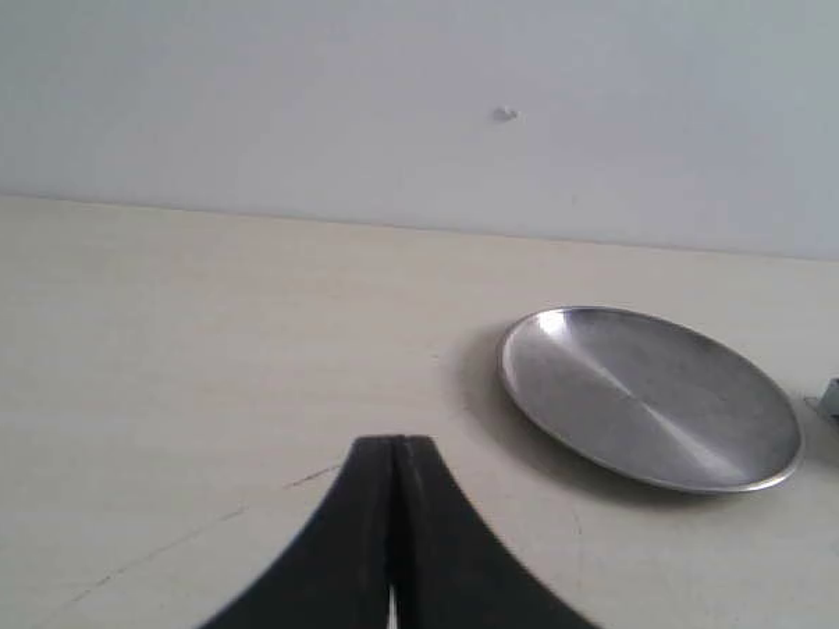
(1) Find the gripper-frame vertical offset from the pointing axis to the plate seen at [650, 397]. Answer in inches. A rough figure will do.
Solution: Shift 6 inches down.
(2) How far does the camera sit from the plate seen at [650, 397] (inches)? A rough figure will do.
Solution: Roughly 19 inches from the viewpoint.
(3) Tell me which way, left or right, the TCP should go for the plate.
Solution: It's right for the plate.
